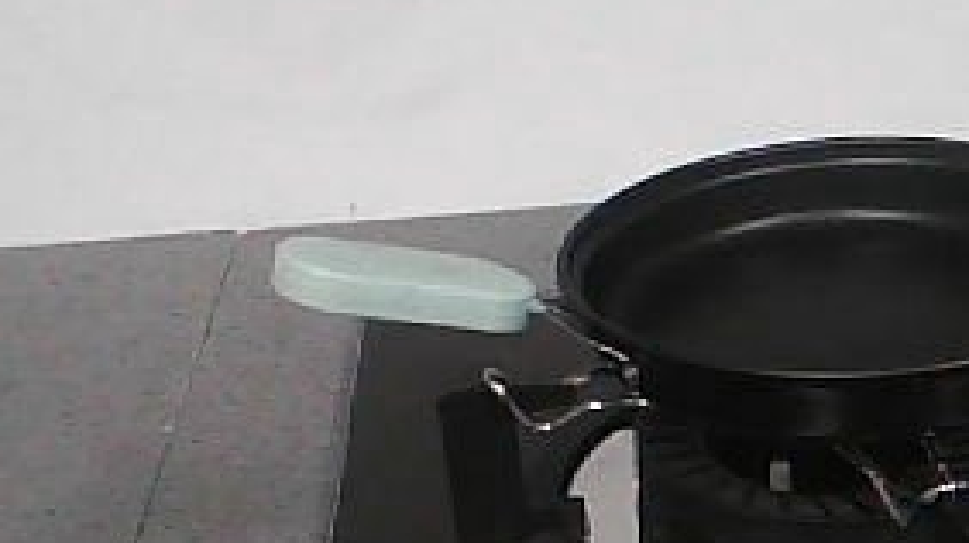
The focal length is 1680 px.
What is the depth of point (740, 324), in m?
0.497
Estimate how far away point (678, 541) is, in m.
0.467
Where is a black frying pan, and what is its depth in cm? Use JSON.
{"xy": [819, 286], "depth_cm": 51.7}
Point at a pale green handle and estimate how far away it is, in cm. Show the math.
Position in the image: (365, 280)
Opposite edges: (276, 267), (538, 304)
Size in pixels = √((538 − 276)² + (304 − 267)²) = 265 px
Physical size ≈ 6.5 cm
Distance from the camera = focal length × physical size / size in pixels = 1680 × 6.5 / 265 = 41.2 cm
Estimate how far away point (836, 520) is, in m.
0.441
